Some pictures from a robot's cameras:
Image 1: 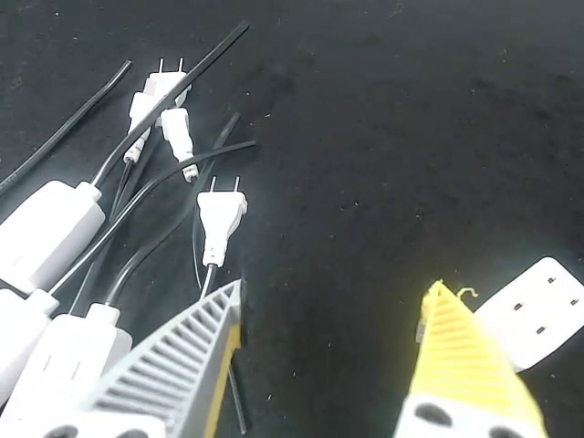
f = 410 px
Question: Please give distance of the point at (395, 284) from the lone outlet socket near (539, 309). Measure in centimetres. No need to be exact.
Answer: 6

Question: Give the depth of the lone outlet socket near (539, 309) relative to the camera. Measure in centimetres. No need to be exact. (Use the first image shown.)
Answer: 18

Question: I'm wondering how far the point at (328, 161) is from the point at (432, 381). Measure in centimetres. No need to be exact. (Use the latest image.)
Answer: 17

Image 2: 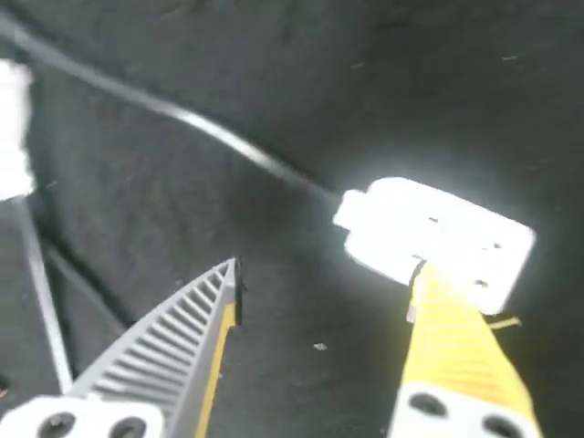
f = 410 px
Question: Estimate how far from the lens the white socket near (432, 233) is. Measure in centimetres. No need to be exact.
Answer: 14

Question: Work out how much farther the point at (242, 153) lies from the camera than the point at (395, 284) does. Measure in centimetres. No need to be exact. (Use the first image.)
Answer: 4

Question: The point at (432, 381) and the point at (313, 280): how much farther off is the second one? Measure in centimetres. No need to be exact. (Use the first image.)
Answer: 12

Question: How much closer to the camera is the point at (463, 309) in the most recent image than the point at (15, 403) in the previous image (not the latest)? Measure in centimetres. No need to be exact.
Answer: 4

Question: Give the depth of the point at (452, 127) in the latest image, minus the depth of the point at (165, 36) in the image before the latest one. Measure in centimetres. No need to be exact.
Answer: -16

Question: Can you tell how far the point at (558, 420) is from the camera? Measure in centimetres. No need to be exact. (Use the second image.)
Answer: 15

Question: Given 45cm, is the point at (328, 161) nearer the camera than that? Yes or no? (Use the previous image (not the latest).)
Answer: Yes.

